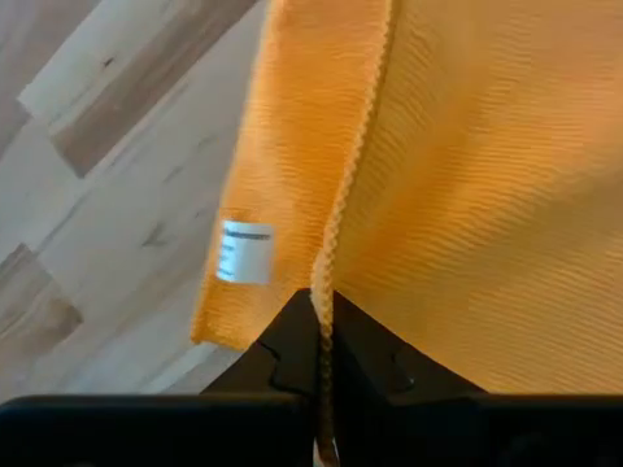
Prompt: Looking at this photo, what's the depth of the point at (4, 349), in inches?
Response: 7.0 in.

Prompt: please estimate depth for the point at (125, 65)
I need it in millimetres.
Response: 157 mm.

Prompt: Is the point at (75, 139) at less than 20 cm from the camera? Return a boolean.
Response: True

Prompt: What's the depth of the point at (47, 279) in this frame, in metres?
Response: 0.172 m.

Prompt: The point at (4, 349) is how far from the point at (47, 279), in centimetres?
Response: 4.2 cm.

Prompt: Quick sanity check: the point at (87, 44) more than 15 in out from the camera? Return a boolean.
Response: False

